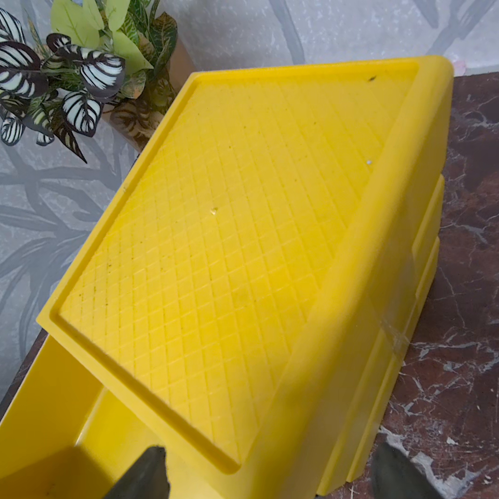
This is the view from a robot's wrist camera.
The up/down offset of the case at (x=233, y=232) from the tool axis, in the tool frame, is 36 mm up.
From the viewpoint of this photo, the case at (x=233, y=232) is 165 mm away.
The side offset from the fingertips to the case at (x=233, y=232) works out to 20 mm left.
